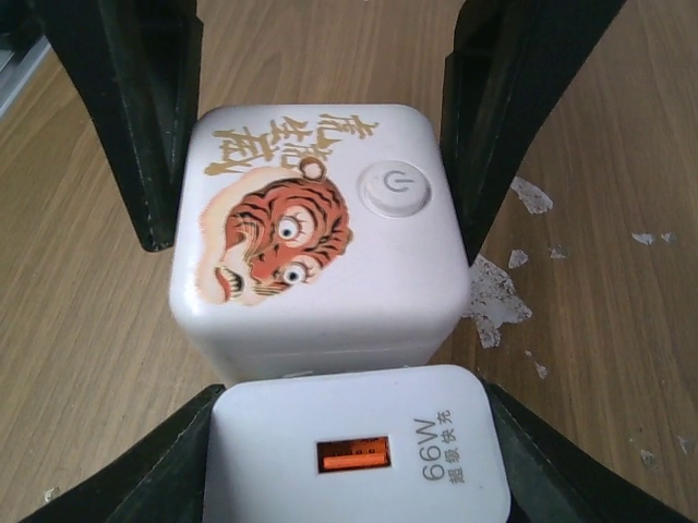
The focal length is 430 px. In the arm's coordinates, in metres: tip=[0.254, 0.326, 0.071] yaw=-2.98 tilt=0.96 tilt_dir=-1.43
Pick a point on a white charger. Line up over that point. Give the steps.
White charger: at (394, 446)
Where the gripper would land: (352, 409)
Offset right in the picture ≈ 0.007 m
Offset up in the picture ≈ -0.009 m
Picture right, in the arm's axes = (cos(yaw), sin(yaw)) = (cos(-2.98), sin(-2.98)) = (-0.987, -0.161)
Picture up, in the arm's axes = (-sin(yaw), cos(yaw)) = (0.161, -0.987)
Move = offset right × picture right + offset up × picture up = 0.007 × (-0.987, -0.161) + (-0.009) × (0.161, -0.987) = (-0.008, 0.008) m
New position = tip + move = (0.254, 0.326) + (-0.008, 0.008) = (0.246, 0.334) m
Length of the move = √((-0.008)² + 0.008²) = 0.011 m
Lined up already (within 0.02 m)? 0.011 < 0.02, so yes
